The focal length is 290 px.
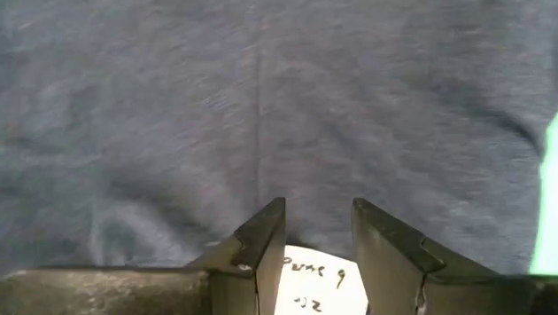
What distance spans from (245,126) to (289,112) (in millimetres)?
24

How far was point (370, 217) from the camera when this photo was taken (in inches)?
3.32

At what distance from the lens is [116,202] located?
6.34 inches

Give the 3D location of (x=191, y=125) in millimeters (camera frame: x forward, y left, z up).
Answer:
(154, 46, 17)

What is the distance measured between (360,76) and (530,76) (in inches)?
3.16

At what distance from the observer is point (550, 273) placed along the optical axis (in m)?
0.144

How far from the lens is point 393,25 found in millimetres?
139

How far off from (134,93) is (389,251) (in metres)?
0.148

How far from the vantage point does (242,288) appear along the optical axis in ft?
0.160

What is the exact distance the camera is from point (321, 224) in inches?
5.90

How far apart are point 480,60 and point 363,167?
0.076 metres

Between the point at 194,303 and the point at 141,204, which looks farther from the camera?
the point at 141,204

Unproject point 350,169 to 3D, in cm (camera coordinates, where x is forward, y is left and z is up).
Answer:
(14.6, -3.7, -0.6)

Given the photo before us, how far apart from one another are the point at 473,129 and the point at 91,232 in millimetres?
213

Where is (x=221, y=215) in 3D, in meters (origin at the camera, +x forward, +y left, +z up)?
(0.155, 0.031, -0.031)

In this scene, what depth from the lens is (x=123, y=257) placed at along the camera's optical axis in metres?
0.163

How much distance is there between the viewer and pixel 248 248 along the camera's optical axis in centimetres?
6.6

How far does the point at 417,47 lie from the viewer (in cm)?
13.9

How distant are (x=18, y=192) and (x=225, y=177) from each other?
12.4 cm

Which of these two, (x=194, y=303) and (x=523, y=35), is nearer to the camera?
(x=194, y=303)
